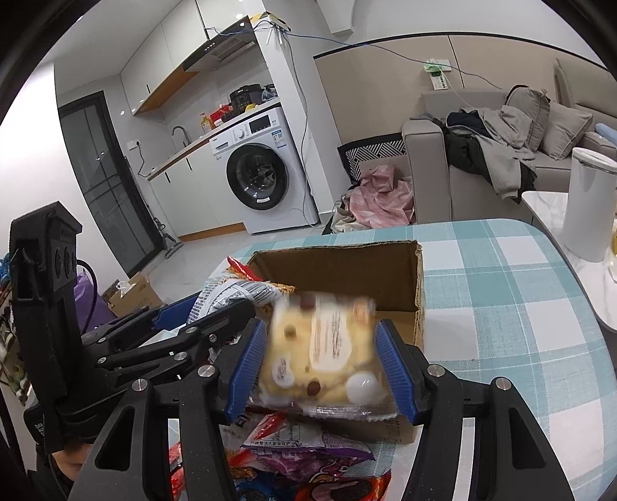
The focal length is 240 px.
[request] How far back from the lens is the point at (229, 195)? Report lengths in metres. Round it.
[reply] 2.18 metres.
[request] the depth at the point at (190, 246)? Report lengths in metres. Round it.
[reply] 2.69 metres.
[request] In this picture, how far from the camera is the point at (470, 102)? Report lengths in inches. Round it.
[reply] 56 inches.
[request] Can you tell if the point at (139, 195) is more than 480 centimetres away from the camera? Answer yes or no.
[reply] No.
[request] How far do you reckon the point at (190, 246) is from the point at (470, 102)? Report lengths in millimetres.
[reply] 3302 millimetres.
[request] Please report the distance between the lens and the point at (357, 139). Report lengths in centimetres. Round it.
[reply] 219 centimetres.
